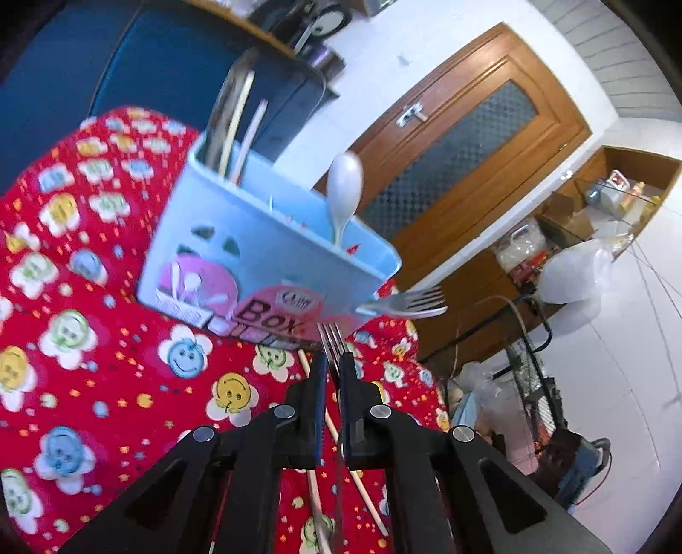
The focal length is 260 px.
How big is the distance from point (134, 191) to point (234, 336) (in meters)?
0.17

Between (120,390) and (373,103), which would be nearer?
(120,390)

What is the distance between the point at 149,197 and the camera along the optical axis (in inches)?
7.81

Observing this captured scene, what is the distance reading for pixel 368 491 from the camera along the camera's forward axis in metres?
0.18

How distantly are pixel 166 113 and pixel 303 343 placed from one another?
0.70 metres

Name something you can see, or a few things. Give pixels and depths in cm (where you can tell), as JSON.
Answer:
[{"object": "metal fork", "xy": [330, 341]}, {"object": "blue utensil box", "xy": [256, 256], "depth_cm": 14.0}]

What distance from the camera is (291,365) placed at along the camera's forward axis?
0.22 metres

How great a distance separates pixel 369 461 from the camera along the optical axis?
0.07 meters

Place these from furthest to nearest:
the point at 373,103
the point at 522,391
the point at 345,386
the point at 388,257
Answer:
the point at 373,103 → the point at 522,391 → the point at 388,257 → the point at 345,386

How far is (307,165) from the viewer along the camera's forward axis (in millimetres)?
1417

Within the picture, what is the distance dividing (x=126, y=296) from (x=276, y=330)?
0.402ft

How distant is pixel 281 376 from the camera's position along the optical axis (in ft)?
0.66

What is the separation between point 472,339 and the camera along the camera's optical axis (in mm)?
846

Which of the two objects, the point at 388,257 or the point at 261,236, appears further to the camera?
the point at 388,257

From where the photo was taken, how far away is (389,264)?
243 millimetres

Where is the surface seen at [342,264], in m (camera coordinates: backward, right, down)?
(-0.157, 0.005, -0.017)

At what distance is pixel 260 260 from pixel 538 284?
0.83m

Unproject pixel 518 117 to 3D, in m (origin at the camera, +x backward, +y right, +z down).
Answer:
(-0.945, 1.017, -0.964)
